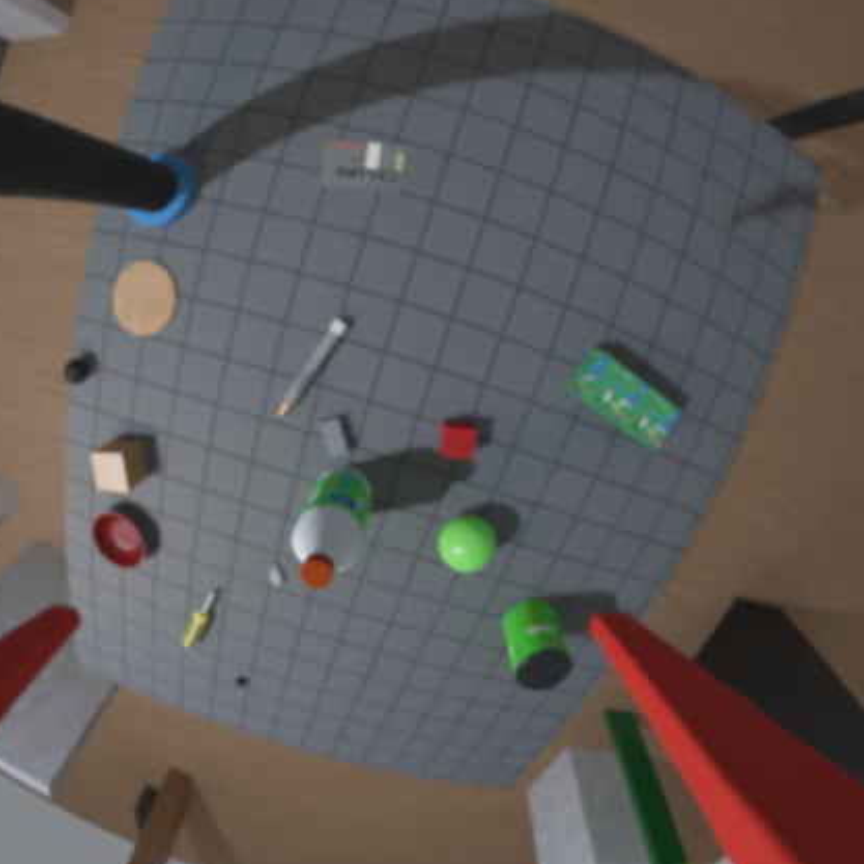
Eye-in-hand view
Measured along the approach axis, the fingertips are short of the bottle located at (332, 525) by 34.9 centimeters.
